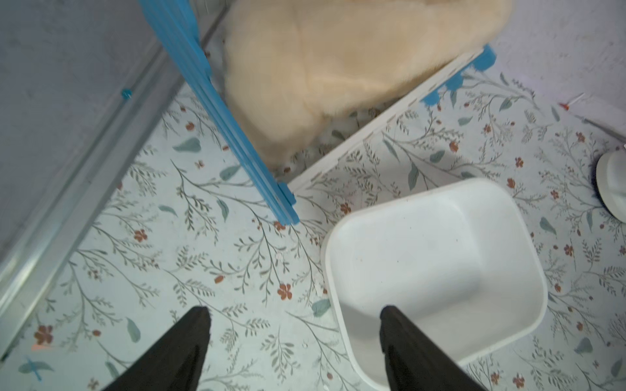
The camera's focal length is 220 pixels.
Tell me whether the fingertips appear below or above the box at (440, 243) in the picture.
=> Below
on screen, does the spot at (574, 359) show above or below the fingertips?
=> Below
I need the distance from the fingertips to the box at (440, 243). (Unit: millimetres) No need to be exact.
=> Approximately 283 mm
